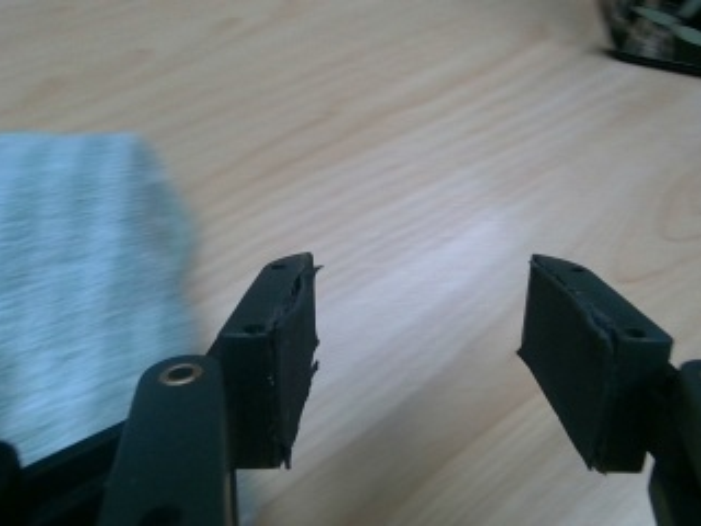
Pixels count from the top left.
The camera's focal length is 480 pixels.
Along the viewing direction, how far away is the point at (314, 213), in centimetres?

17.6

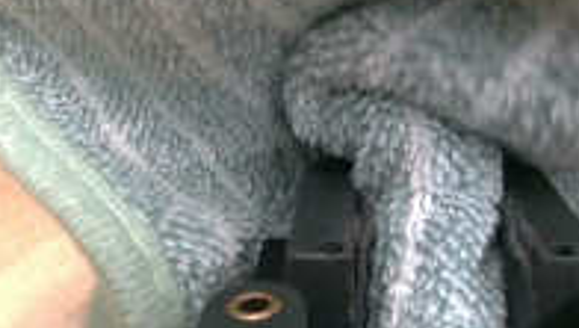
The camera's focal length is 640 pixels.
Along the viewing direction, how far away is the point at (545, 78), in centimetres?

8.0

